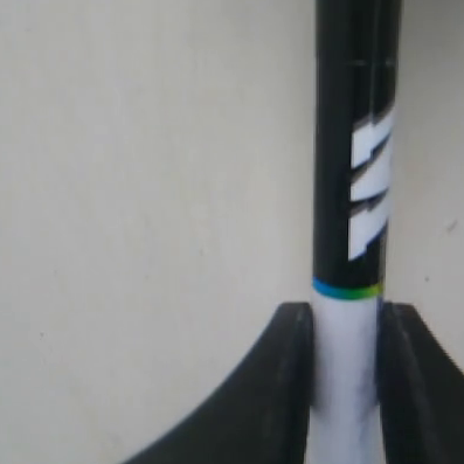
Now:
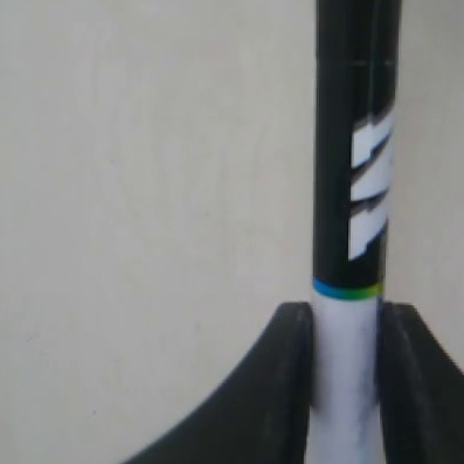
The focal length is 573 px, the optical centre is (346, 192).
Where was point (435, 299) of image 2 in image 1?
[407, 177]
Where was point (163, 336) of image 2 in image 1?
[111, 245]
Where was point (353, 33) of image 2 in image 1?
moved
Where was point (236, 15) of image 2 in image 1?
out of view
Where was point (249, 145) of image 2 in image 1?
[188, 8]
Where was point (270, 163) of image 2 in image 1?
[214, 29]
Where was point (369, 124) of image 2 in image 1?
moved
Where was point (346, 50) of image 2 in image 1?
moved
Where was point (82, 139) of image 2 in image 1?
out of view
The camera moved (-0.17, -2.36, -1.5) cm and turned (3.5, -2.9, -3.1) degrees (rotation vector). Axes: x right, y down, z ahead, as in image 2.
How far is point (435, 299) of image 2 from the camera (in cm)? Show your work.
In image 1: (407, 177)
Lens distortion: small
Without the rotation = (407, 177) rotated by (-3.5, 2.9, 3.1) degrees = (436, 216)
Disparity in y = 216 - 299 = -83 px
Pixels from centre = 216 - 192 = 24 px
Depth = (focal length · move down - pixels from centre · move ahead) / disparity = (573 · (-2.36) - 24 · (-1.5)) / (-83) = (-1352.28 - (-36)) / (-83) = -1316.28 / (-83) = 15.9 cm
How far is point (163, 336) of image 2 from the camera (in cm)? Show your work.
In image 1: (111, 245)
Lens distortion: small
Without the rotation = (111, 245) rotated by (-3.5, 2.9, 3.1) degrees = (139, 267)
Disparity in y = 267 - 336 = -69 px
Pixels from centre = 267 - 192 = 75 px
Depth = (focal length · move down - pixels from centre · move ahead) / disparity = (573 · (-2.36) - 75 · (-1.5)) / (-69) = (-1352.28 - (-112.5)) / (-69) = -1239.78 / (-69) = 18.0 cm
